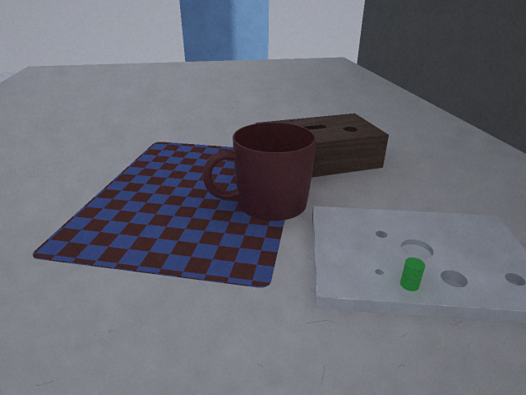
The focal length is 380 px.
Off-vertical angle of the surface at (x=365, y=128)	90°
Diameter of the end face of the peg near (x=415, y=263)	1.6 centimeters
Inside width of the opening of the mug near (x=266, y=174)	9.1 centimeters
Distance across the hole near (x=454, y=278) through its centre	2.2 centimeters
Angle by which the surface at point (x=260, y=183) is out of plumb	3°
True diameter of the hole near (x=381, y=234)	1.2 centimeters
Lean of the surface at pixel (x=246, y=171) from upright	2°
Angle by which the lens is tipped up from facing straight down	59°
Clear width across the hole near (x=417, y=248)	3.1 centimeters
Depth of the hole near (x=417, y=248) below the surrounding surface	0.6 centimeters
